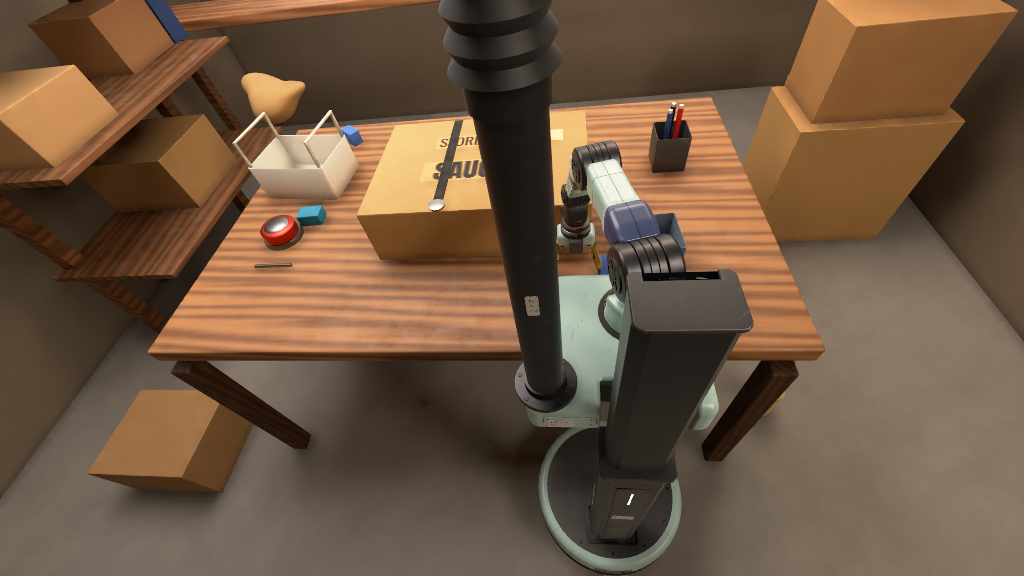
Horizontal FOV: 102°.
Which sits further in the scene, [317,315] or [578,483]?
[578,483]

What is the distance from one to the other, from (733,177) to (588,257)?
551 millimetres

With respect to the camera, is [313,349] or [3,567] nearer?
[313,349]

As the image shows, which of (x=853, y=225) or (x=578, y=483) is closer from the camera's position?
(x=578, y=483)

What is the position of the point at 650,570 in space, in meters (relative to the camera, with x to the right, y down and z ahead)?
(0.427, 0.871, 1.292)

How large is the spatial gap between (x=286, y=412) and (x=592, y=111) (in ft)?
5.78

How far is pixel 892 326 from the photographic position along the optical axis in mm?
1690

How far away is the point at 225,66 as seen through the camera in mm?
2873

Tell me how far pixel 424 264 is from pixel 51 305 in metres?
1.93

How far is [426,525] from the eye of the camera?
1.45m

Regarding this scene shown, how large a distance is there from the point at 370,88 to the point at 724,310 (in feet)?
10.92

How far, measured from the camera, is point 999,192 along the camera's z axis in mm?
1665

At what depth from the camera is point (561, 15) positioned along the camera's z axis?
2.63 m

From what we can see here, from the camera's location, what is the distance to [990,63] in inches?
66.46

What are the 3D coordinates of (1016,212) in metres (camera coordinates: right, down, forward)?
(1.931, -0.289, 1.604)

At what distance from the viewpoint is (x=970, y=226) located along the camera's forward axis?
1788 mm

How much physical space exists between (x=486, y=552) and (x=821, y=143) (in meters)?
1.92

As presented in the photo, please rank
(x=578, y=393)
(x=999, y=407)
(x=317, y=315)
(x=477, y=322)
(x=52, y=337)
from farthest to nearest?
(x=52, y=337) > (x=999, y=407) > (x=317, y=315) > (x=477, y=322) > (x=578, y=393)

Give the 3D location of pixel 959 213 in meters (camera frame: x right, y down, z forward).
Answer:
(1.961, -0.327, 1.837)

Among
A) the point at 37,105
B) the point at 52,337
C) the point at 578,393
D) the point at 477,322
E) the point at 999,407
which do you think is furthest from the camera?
the point at 52,337

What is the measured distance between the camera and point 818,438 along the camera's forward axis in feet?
4.81

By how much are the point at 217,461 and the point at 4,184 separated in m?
1.12

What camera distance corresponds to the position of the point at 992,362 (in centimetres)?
155.6
